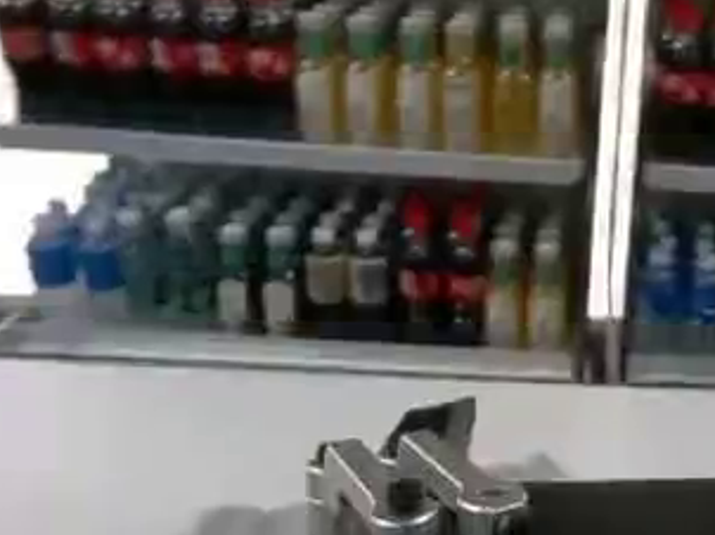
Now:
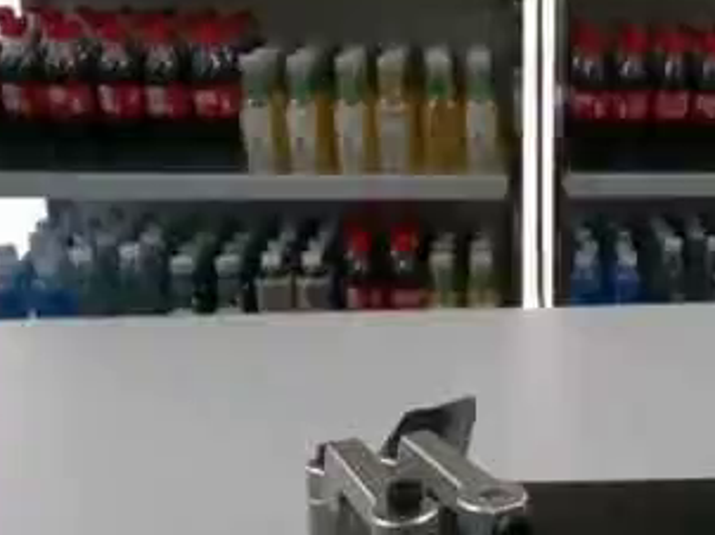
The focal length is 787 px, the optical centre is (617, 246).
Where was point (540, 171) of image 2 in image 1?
[618, 157]
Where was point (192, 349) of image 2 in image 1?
[170, 427]
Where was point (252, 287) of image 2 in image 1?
[302, 264]
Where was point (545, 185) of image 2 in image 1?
[623, 173]
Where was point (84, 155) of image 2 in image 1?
[134, 111]
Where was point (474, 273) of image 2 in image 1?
[539, 264]
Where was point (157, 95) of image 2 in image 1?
[209, 52]
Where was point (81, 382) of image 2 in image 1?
[20, 475]
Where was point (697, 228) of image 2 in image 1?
out of view
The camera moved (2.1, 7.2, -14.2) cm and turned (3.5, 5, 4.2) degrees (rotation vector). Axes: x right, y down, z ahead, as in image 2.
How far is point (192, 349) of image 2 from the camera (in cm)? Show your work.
Match in image 1: (170, 427)
Lens distortion: small
Corrected for the turn = (170, 427) rotated by (-3.5, -5, -4.2) degrees = (83, 528)
Disparity in y = 528 - 349 = 179 px
Pixels from centre = 528 - 246 = 282 px
Depth = (focal length * move down - pixels from centre * move ahead) / disparity = (787 * 7.2 - 282 * (-14.2)) / 179 = (5666.4 - (-4004.4)) / 179 = 9670.8 / 179 = 54.0 cm
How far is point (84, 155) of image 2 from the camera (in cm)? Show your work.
Match in image 1: (134, 111)
Lens distortion: too large to triangulate
Depth by eye ~ 126.0 cm
